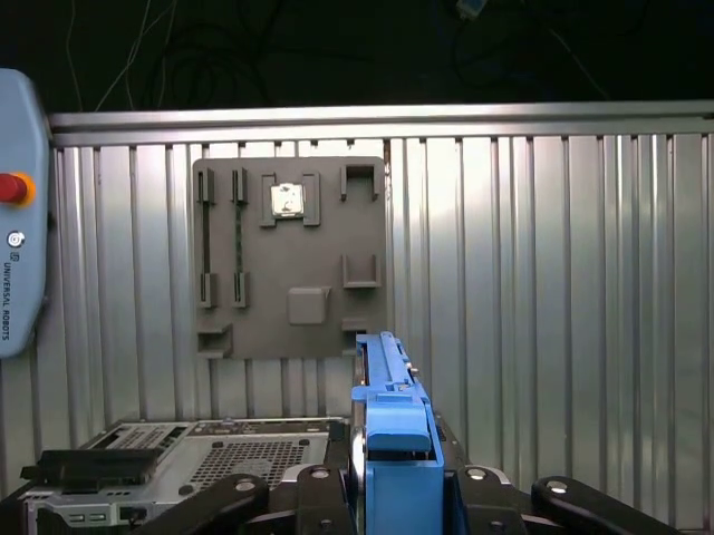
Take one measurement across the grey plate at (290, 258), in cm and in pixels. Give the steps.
True size ≈ 21.6 cm
Edges: (289, 158), (291, 357)
Apparent size = √((291 - 289)² + (357 - 158)²) = 199 px
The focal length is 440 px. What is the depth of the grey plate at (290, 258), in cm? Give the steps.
Distance from the camera = focal length × true size / apparent size = 440 × 21.6 / 199 = 47.8 cm
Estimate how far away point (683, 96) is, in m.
1.33
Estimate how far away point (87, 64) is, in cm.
130.0
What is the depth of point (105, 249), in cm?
48.4
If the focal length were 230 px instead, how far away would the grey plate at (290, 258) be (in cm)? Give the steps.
Distance from the camera = focal length × true size / apparent size = 230 × 21.6 / 199 = 25.0 cm
